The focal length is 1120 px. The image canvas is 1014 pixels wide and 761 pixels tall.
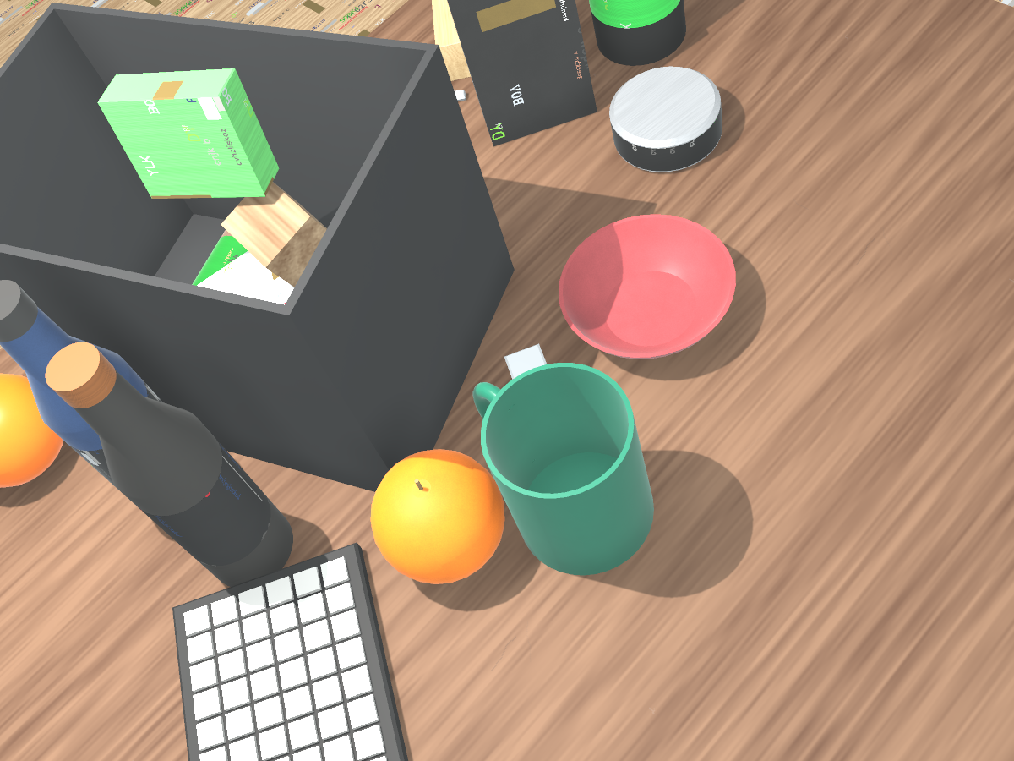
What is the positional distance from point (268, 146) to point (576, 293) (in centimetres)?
23.4

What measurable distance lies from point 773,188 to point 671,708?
0.394m

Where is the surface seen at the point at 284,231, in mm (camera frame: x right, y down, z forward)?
(-142, -95, 715)

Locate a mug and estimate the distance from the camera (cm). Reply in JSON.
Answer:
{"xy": [565, 452], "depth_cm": 74.2}

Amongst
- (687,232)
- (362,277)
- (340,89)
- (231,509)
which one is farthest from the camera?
(687,232)

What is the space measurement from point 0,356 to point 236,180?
1.086 ft

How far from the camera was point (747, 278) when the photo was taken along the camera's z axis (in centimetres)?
79.6

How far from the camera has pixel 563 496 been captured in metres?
0.612

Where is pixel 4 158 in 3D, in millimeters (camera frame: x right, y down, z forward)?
(-339, -150, 755)

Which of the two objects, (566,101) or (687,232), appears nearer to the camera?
(687,232)

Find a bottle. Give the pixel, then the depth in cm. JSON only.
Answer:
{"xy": [174, 470], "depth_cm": 63.0}

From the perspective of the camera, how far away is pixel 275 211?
72.2 centimetres

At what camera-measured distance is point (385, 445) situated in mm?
708

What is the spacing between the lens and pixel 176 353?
26.85 inches

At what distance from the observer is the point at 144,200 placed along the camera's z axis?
0.888 meters

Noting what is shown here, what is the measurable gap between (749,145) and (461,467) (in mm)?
363

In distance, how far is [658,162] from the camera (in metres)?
0.851

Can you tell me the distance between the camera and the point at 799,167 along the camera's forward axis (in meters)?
0.839

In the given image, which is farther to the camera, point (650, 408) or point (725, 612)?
point (650, 408)
